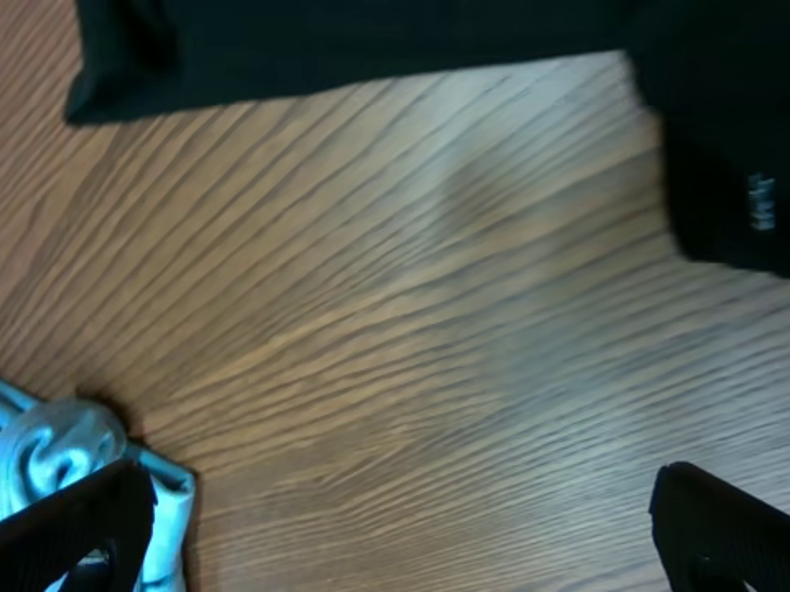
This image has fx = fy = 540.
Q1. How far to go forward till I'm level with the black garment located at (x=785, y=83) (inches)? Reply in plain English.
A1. The axial distance from the jaws to the black garment located at (x=785, y=83) is 2.5 inches.

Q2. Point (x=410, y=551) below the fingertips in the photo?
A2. Yes.

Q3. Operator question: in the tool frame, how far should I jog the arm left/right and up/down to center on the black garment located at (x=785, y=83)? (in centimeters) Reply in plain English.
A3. Aligning the claw with the black garment located at (x=785, y=83) in gripper coordinates takes 9.1 centimeters to the right and 6.5 centimeters up.

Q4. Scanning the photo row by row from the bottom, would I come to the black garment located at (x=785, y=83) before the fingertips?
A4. No.

